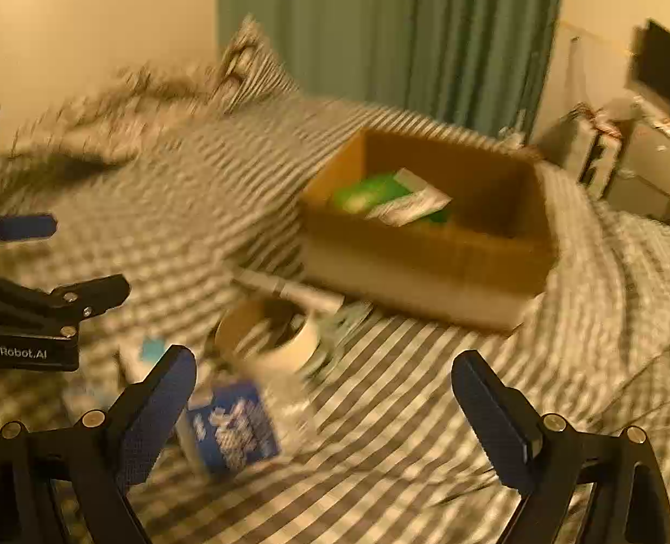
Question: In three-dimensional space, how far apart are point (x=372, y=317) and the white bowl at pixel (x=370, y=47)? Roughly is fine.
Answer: No white bowl in this image.

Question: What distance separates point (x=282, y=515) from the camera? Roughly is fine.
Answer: 0.16 m.

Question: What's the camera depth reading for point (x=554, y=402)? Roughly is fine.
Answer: 0.25 m.

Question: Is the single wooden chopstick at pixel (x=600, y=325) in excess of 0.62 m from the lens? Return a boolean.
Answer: Single wooden chopstick not visible.

